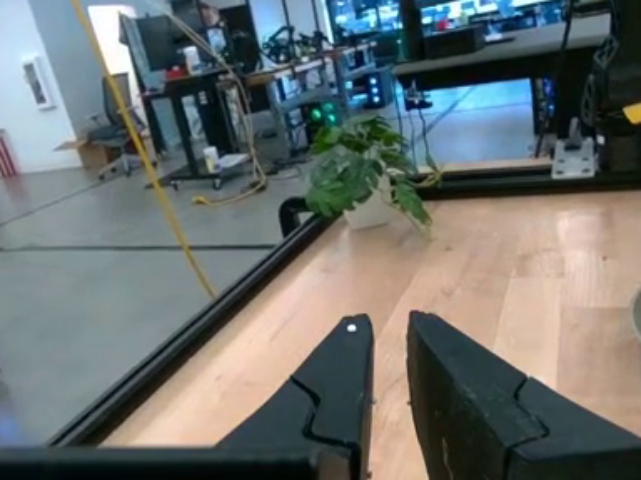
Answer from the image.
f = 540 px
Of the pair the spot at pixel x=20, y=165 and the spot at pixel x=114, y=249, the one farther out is the spot at pixel x=20, y=165.
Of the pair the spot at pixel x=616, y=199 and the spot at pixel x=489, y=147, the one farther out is the spot at pixel x=489, y=147.
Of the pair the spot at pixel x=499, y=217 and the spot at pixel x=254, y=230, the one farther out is the spot at pixel x=254, y=230.
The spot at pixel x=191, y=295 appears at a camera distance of 2.37 m.
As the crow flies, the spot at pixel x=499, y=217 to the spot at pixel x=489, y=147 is 2.44 m.
